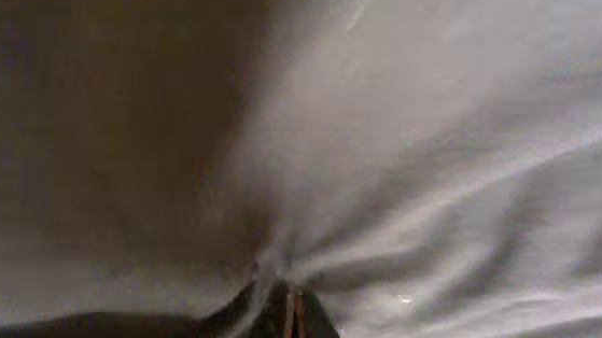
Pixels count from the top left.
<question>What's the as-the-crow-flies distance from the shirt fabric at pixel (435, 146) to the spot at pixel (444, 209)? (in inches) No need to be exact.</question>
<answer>1 in.</answer>
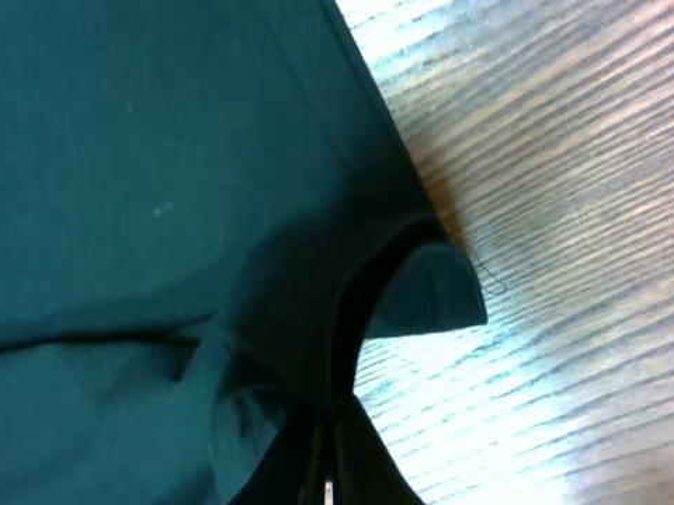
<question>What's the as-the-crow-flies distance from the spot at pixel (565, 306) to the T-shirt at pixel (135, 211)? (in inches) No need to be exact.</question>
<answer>7 in.</answer>
